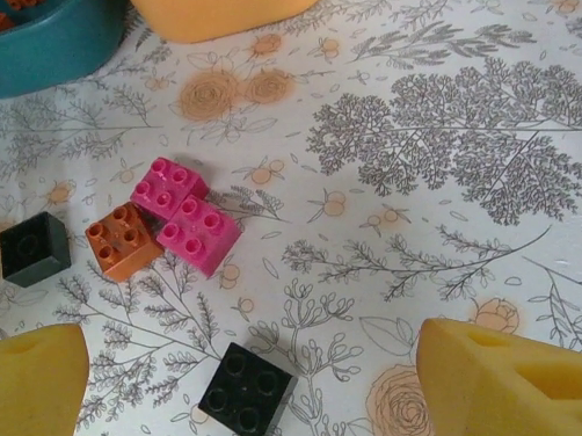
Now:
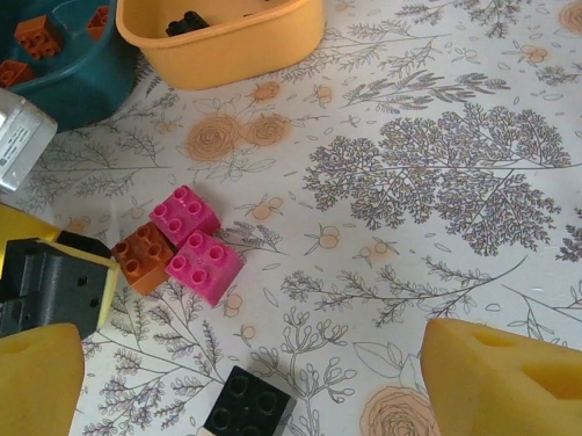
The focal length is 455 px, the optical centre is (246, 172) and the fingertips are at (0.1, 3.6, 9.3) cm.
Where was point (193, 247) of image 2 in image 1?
[186, 214]
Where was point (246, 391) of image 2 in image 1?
[244, 370]
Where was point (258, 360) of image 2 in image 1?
[257, 335]
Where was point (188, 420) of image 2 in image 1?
[181, 397]
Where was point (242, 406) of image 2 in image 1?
[240, 386]
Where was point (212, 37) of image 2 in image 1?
out of view
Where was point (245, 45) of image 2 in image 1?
out of view
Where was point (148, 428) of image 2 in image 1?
[140, 405]
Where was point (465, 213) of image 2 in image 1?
[484, 179]
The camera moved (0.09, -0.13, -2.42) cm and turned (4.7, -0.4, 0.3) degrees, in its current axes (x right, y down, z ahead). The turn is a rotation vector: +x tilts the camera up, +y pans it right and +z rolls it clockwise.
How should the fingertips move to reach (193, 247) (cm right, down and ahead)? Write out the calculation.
In image 1: (186, 214)
Lens distortion: small
Corrected for the turn = (186, 214) rotated by (-4.7, 0.4, -0.3) degrees = (189, 252)
Disparity in y = 252 - 247 = 5 px, too small to triangulate
Estimated depth ≈ 26.4 cm
Right of the camera = (x - centre x) * depth / focal length = (193 - 246) * 26.4 / 455 = -3.1 cm
Down from the camera = (y - centre y) * depth / focal length = (247 - 172) * 26.4 / 455 = 4.4 cm
Offset = (right, down, depth) - fingertips = (-3.1, 4.4, 26.4) - (0.1, 3.6, 9.3) = (-3.2, 0.8, 17.1) cm
Between the fingers? no
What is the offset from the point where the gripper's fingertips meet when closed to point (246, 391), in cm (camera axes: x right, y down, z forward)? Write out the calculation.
In image 1: (244, 370)
Lens distortion: small
Corrected for the turn = (244, 370) rotated by (-4.7, 0.4, -0.3) degrees = (248, 416)
Disparity in y = 416 - 391 = 25 px
Pixels from centre = 416 - 172 = 244 px
Depth = (focal length * move down - pixels from centre * move ahead) / disparity = (455 * (-0.13) - 244 * (-2.42)) / 25 = (-59.15 - (-590.48)) / 25 = 531.33 / 25 = 21.3 cm
Right of the camera = (x - centre x) * depth / focal length = (246 - 246) * 21.3 / 455 = 0.0 cm
Down from the camera = (y - centre y) * depth / focal length = (391 - 172) * 21.3 / 455 = 10.3 cm
Offset = (right, down, depth) - fingertips = (0.0, 10.3, 21.3) - (0.1, 3.6, 9.3) = (-0.1, 6.7, 12.0) cm
Between the fingers? no
